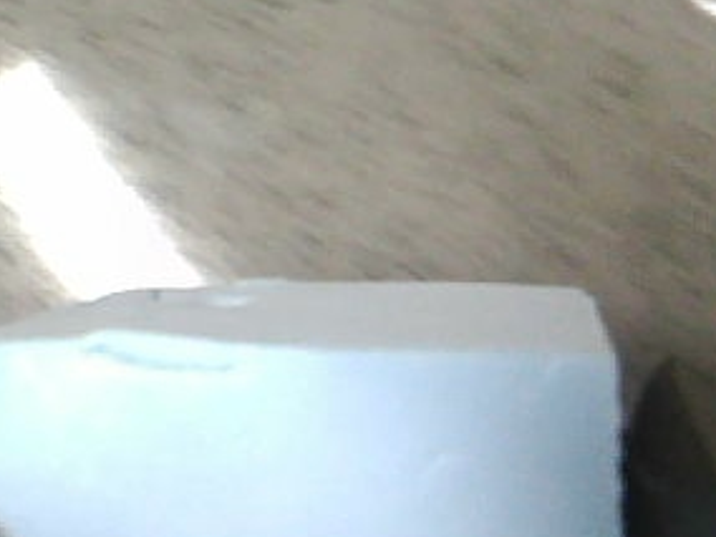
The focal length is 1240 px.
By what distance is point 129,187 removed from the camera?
0.218m

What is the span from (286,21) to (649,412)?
3.61 inches

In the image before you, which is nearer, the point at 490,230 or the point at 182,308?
the point at 182,308

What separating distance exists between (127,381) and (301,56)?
12.3 cm

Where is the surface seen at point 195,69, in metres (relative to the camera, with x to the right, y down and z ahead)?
(-0.029, -0.035, 0.218)

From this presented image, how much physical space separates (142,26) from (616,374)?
0.143 meters

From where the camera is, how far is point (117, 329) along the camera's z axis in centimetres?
11.0

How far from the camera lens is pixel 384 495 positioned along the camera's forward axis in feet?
0.328

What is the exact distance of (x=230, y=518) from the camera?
101mm

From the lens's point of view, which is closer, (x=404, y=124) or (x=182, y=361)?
(x=182, y=361)

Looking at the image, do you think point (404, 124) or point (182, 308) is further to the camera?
point (404, 124)

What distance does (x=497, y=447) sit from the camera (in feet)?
0.325

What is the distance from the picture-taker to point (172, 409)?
0.102 metres

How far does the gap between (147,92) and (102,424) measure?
0.412 feet

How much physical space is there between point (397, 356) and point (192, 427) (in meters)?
0.018

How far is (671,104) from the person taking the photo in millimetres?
209

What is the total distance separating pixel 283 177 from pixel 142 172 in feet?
0.084

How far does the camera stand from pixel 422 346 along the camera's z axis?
0.105 metres

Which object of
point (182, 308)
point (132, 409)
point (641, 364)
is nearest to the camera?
point (132, 409)

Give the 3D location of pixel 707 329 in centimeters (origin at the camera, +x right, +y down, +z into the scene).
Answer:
(5.6, 1.0, 20.5)

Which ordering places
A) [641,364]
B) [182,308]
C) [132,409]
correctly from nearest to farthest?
[132,409] → [182,308] → [641,364]

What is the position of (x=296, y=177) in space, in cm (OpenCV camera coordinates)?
(-1.1, -1.6, 21.5)

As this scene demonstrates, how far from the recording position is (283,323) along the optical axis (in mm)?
121
